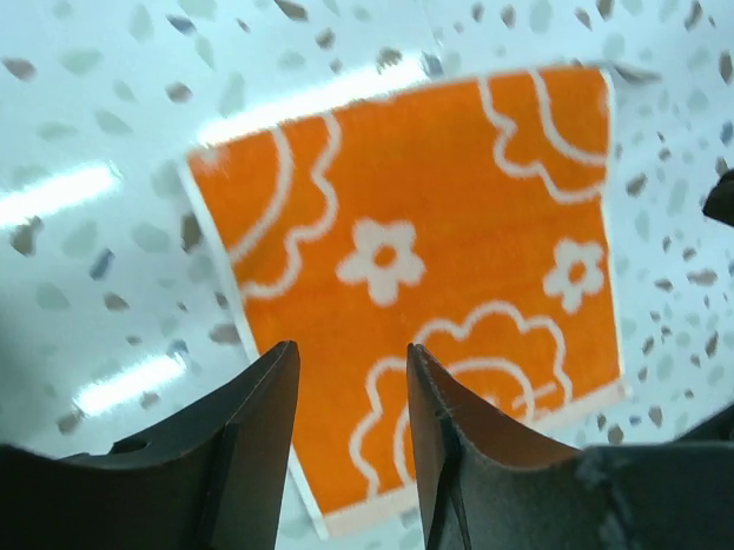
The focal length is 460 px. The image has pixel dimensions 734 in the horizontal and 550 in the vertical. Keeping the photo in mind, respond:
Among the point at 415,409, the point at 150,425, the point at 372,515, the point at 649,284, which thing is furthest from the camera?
the point at 649,284

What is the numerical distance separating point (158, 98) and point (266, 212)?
7.5 cm

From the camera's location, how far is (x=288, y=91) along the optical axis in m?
0.240

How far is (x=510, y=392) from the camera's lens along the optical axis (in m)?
0.304

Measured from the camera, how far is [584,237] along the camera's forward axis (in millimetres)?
297

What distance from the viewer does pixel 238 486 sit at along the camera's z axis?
0.079 m

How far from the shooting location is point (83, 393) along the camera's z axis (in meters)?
0.237

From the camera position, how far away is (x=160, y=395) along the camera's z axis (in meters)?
0.248

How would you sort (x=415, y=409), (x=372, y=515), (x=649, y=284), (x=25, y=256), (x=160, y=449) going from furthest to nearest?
(x=649, y=284), (x=372, y=515), (x=25, y=256), (x=415, y=409), (x=160, y=449)

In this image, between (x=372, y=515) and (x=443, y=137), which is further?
(x=372, y=515)

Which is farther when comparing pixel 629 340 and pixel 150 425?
pixel 629 340

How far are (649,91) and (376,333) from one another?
0.812ft

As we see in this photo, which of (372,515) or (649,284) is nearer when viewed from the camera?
(372,515)

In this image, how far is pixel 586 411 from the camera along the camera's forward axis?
1.102ft

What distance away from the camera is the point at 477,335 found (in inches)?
11.32

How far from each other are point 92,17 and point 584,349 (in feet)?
1.122

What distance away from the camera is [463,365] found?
0.289 meters

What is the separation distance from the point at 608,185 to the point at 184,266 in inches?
10.66

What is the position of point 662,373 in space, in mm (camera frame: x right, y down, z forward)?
(232, 78, 352)

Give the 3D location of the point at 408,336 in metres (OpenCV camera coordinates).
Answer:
(0.025, 0.036, 0.274)

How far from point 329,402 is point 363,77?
7.26 inches

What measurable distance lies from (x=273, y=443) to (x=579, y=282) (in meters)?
0.260

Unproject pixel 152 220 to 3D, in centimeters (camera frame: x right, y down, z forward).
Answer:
(-10.8, -2.7, 23.2)
